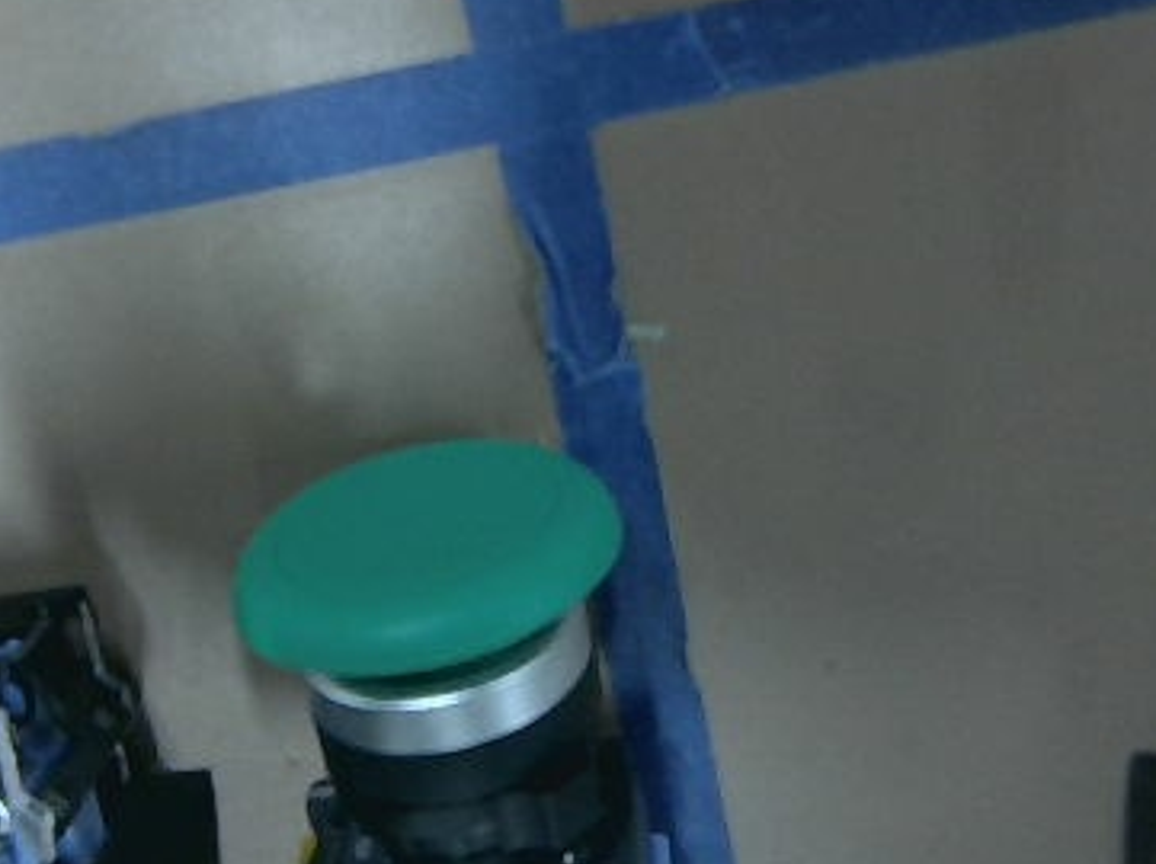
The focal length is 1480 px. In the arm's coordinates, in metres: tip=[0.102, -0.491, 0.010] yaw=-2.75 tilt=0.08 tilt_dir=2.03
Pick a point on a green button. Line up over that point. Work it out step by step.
Green button: pixel (417, 561)
Spot straight below the gripper: (658, 797)
Gap right in the picture: about -0.025 m
Gap up in the picture: about 0.032 m
Picture right, in the arm's axes = (cos(yaw), sin(yaw)) = (cos(-2.75), sin(-2.75)) = (-0.924, -0.382)
Picture up, in the arm's axes = (-sin(yaw), cos(yaw)) = (0.382, -0.924)
Move = gap right * picture right + gap up * picture up = -0.025 * (-0.924, -0.382) + 0.032 * (0.382, -0.924) = (0.035, -0.020) m
New position = tip + move = (0.102, -0.491) + (0.035, -0.020) = (0.137, -0.511) m
Length of the move = sqrt(0.035^2 + (-0.020)^2) = 0.040 m
Lined up already (within 0.02 m)? 0.040 >= 0.02, so no
